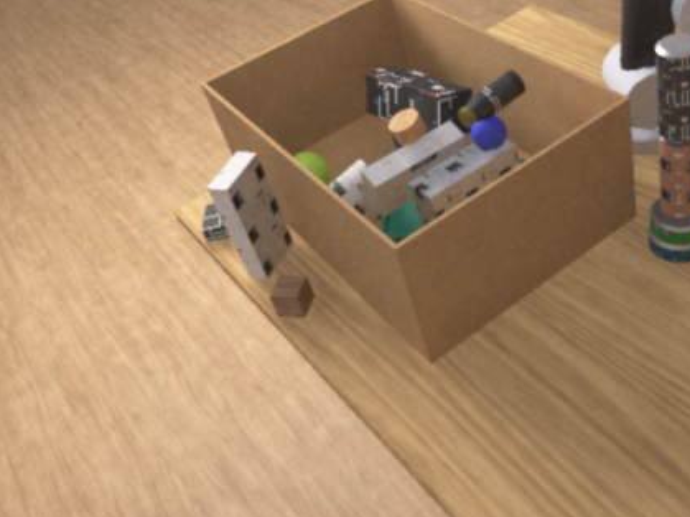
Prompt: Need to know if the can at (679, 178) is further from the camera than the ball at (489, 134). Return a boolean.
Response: false

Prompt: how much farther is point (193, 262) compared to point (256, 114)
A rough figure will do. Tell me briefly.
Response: Estimated 124 cm.

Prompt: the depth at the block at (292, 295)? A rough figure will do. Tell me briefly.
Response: Somewhere near 125 cm.

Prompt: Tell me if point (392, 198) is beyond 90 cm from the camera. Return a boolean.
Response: true

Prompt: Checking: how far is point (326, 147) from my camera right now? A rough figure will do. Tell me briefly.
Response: 158 cm.

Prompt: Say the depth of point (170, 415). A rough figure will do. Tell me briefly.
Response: It's about 230 cm away.

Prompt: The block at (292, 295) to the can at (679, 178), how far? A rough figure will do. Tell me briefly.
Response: That's roughly 58 cm.

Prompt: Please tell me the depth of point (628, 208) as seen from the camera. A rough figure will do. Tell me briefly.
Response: Approximately 121 cm.

